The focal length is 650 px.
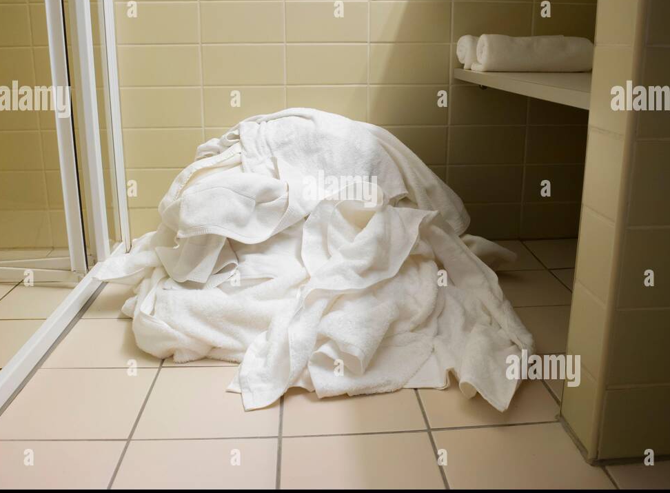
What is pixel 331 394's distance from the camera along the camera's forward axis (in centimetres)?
123

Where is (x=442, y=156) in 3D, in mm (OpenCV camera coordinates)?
(335, -283, 2031)

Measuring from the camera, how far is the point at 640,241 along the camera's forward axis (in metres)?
0.95

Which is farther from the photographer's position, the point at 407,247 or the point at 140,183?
the point at 140,183

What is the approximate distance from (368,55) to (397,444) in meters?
1.21

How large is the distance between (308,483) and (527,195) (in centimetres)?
138

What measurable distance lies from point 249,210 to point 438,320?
510mm

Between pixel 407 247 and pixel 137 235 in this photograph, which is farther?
pixel 137 235

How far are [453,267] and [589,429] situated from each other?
23.0 inches

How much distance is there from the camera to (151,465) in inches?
41.5

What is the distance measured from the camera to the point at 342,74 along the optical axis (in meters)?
1.93

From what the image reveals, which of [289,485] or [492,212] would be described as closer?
[289,485]

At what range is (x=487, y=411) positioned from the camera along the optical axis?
3.94 ft

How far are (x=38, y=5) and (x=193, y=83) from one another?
19.0 inches

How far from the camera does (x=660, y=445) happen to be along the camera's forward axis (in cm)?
106

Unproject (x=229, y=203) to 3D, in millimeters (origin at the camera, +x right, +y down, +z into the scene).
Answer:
(-246, -102, 1528)

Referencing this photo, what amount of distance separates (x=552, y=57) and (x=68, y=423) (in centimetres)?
148

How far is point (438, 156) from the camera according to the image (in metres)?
2.03

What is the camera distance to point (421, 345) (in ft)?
4.48

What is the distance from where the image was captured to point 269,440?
1120 mm

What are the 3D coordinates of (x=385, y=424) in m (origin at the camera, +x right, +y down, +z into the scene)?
(0.09, 0.31, 1.16)

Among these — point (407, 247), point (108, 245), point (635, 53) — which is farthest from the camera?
point (108, 245)

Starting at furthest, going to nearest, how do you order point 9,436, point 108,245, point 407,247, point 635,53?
point 108,245, point 407,247, point 9,436, point 635,53
